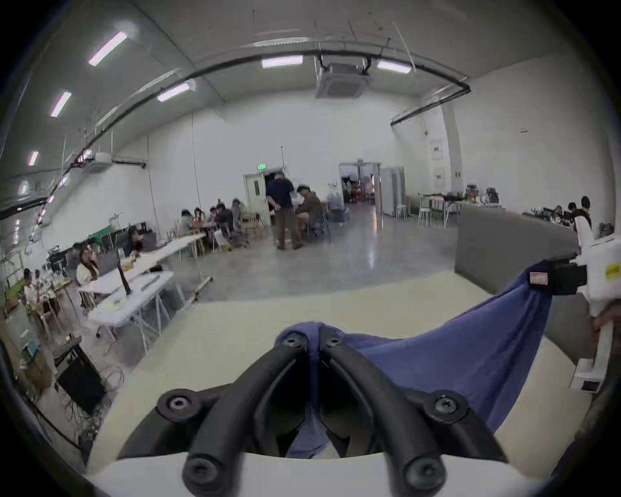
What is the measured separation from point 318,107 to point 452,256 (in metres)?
6.563

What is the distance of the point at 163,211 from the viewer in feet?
19.789

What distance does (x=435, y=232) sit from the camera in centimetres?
402.8

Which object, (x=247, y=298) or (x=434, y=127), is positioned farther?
(x=434, y=127)

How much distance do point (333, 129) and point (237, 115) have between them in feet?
11.995

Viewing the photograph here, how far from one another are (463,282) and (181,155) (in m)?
8.563

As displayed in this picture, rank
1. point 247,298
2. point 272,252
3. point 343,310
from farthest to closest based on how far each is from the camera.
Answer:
point 272,252 > point 247,298 > point 343,310

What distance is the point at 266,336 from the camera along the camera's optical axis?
0.792 meters

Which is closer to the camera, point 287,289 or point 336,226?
point 287,289

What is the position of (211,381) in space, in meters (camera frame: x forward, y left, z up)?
(0.529, 0.387, -0.513)

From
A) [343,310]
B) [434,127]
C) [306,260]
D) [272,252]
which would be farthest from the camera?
[434,127]

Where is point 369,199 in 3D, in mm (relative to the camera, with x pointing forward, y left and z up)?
(7535, -2550, 2152)

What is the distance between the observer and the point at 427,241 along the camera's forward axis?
11.443ft

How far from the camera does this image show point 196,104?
14.790 feet

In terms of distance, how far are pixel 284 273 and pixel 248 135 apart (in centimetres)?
570.3

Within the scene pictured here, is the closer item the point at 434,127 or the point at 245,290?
the point at 245,290

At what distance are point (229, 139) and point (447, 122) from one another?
27.666ft

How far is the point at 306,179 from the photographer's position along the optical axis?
6413 mm

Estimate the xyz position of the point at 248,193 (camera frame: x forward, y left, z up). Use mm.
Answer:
(6338, 2302, 2068)

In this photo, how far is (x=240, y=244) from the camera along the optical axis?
451.9 cm

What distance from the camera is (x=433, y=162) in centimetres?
606.5

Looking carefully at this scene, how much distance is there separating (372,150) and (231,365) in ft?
24.842

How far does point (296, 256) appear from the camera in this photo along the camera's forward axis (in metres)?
3.423
